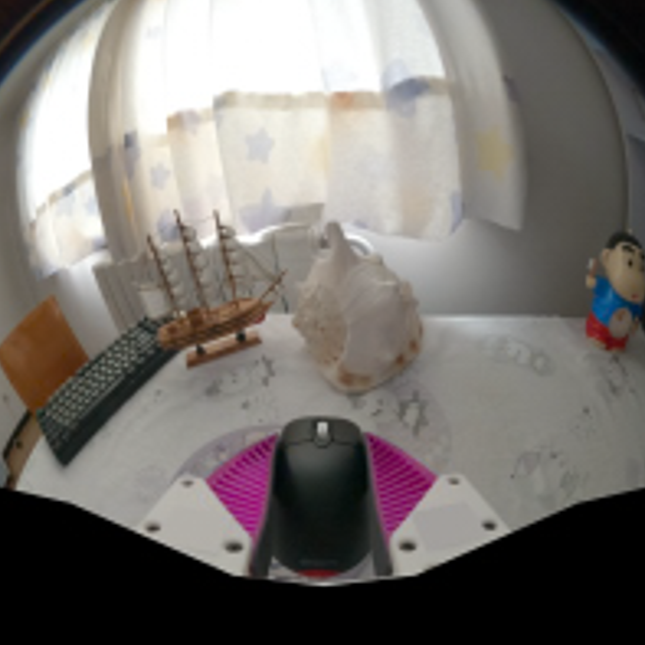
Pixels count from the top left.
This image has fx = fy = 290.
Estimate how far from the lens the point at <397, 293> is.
0.305 metres
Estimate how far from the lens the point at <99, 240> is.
0.812 metres
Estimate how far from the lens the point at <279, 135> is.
0.548 metres
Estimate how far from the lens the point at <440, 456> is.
0.264 metres
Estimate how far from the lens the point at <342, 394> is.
0.359 metres
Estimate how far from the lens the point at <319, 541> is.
0.104 metres
